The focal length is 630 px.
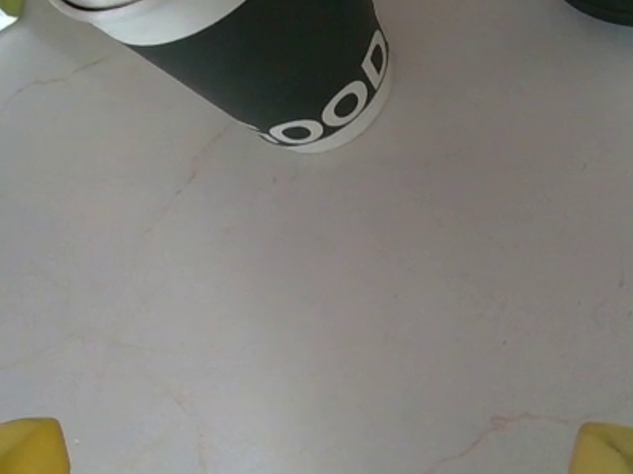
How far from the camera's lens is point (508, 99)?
0.726ft

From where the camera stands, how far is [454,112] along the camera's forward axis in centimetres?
22.9

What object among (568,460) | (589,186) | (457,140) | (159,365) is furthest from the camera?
(159,365)

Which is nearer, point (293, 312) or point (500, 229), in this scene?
point (500, 229)

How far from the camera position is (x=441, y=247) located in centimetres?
21.4

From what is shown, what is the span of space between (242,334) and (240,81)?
0.096 m

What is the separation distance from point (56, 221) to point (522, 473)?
0.240 m

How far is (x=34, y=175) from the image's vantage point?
32.9 centimetres

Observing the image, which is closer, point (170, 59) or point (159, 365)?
point (170, 59)

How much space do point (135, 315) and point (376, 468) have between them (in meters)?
0.123

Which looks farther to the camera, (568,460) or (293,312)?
(293,312)

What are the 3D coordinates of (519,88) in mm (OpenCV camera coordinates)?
(72, -53, 221)

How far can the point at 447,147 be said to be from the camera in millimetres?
226

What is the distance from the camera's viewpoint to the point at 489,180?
0.704 feet

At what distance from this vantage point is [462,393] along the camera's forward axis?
195mm

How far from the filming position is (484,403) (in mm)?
191

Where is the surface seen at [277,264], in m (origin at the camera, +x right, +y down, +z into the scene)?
(-0.015, 0.011, 0.241)

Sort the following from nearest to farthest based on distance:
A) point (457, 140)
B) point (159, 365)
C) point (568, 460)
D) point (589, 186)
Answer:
point (568, 460), point (589, 186), point (457, 140), point (159, 365)

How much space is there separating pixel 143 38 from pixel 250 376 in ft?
0.407

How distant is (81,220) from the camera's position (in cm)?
30.0

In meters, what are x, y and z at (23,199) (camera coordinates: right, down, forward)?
(-0.155, -0.020, 0.327)

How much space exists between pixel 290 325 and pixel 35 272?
0.484 feet

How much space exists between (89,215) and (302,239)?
12.0 centimetres
